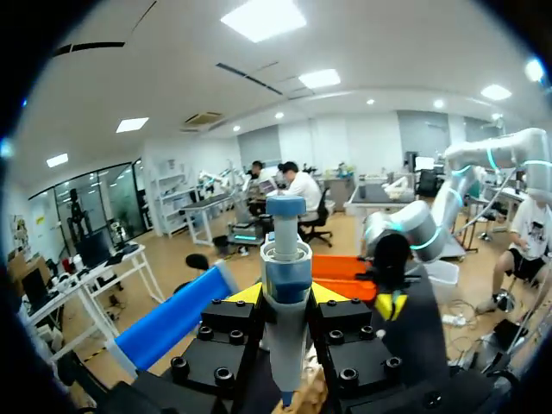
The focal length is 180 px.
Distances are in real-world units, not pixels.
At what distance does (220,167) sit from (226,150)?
2.321 feet

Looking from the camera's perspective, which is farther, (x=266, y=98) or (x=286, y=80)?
(x=266, y=98)

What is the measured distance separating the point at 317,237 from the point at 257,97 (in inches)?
112.48

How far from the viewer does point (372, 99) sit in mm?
3195

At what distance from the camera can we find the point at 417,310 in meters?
0.400

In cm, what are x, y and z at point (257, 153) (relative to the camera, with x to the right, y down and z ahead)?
(-92.6, -212.1, 588.4)

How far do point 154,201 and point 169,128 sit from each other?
6.010 ft

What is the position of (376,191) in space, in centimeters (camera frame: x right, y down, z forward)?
(112.7, -29.6, 204.9)

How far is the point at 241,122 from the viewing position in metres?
4.281

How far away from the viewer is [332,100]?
133.86 inches

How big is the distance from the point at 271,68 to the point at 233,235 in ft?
8.873

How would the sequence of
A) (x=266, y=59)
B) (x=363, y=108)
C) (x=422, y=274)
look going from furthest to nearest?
1. (x=363, y=108)
2. (x=266, y=59)
3. (x=422, y=274)

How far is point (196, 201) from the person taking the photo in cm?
470.3

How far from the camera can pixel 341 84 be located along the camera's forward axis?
272.1 cm

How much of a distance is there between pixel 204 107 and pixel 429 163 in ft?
18.666

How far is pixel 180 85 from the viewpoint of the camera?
5.806 ft

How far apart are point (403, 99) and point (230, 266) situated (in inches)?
190.83

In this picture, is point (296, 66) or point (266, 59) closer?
point (266, 59)

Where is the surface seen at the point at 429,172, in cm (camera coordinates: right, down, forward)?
(315.3, -96.2, 301.3)

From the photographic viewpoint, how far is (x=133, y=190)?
4052mm

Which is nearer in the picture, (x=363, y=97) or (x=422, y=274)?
(x=422, y=274)

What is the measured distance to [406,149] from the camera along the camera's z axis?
409.4cm

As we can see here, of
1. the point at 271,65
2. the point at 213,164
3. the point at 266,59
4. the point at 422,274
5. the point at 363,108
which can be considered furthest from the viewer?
the point at 213,164
